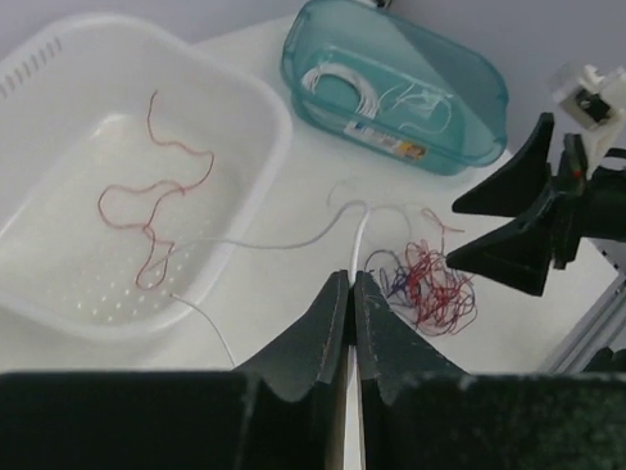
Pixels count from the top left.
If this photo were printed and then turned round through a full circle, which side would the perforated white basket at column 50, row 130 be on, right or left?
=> left
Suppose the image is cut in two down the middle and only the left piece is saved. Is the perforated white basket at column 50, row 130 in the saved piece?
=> yes
